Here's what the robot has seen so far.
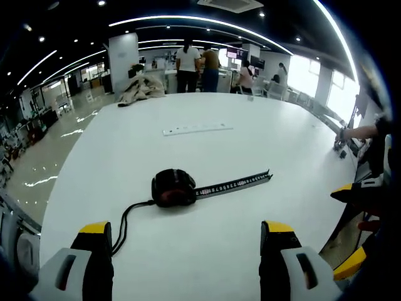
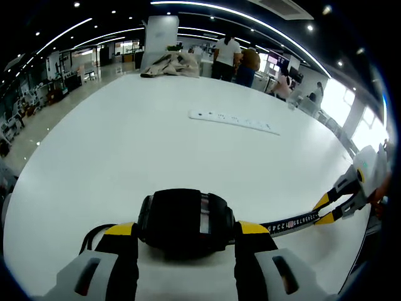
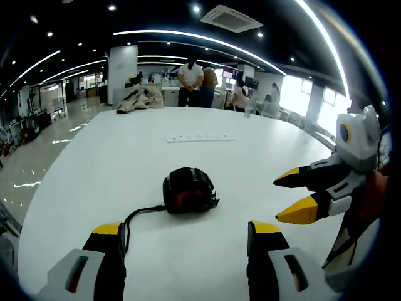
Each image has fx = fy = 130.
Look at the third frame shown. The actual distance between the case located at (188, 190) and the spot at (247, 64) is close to seven hundred thirty-one centimetres.
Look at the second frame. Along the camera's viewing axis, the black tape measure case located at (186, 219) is eight centimetres out.
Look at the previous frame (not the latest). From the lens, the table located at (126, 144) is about twenty-four centimetres away.
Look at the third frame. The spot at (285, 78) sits three hundred ninety-two centimetres from the camera.
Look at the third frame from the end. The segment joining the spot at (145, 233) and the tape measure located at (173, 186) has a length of twelve centimetres.
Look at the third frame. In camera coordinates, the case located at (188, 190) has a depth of twenty centimetres.
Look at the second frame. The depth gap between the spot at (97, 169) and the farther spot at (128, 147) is five centimetres.
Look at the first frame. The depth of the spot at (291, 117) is eighty-one centimetres.
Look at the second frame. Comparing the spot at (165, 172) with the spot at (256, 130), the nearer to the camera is the spot at (165, 172).
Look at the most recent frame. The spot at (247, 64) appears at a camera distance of four hundred ninety-eight centimetres.
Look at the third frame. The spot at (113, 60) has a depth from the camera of three hundred forty-eight centimetres.
